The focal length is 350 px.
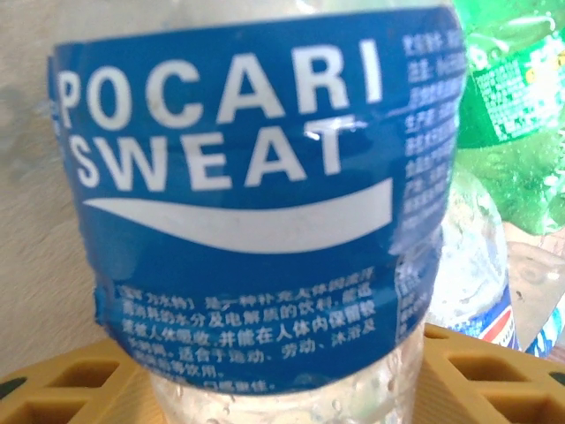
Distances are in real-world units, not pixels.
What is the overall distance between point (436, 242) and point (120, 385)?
0.062 meters

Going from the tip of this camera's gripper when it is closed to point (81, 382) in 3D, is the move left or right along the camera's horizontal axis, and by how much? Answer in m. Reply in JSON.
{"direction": "left", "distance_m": 0.042}

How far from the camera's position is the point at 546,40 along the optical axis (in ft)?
0.286

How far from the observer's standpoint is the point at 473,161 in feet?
0.399

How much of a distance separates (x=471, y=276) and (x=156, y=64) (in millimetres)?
107

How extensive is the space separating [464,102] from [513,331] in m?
0.085

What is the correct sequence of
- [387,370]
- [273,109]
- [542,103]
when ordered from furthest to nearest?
1. [542,103]
2. [387,370]
3. [273,109]

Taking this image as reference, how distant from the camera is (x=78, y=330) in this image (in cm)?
8.7

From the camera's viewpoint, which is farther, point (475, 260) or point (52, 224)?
point (475, 260)

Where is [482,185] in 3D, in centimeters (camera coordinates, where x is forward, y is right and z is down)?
(11.1, 6.6, -0.8)

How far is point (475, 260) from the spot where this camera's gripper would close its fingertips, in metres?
0.064

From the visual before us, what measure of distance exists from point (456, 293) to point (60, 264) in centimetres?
11.0

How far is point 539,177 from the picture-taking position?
124mm

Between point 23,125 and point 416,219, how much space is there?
7.6 centimetres

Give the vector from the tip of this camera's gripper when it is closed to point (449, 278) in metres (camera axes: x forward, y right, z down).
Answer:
(0.010, 0.051, -0.013)

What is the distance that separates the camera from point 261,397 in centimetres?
5.0

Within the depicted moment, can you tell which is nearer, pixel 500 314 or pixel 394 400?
pixel 394 400

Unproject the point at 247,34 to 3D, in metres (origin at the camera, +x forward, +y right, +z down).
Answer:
(0.036, -0.003, -0.018)

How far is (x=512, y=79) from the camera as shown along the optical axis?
0.305 ft

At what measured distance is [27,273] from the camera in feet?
0.251

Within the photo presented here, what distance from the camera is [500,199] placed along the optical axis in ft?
0.453

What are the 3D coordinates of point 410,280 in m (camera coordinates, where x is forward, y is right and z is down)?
(0.052, 0.020, 0.011)

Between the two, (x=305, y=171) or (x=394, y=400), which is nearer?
(x=305, y=171)

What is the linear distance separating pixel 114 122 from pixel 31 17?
0.045 metres

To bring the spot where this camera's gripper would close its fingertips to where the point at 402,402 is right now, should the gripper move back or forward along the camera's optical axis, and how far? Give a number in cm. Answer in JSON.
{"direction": "back", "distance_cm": 2.9}

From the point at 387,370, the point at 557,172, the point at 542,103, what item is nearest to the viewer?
the point at 387,370

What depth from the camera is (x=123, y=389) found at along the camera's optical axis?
6.2 cm
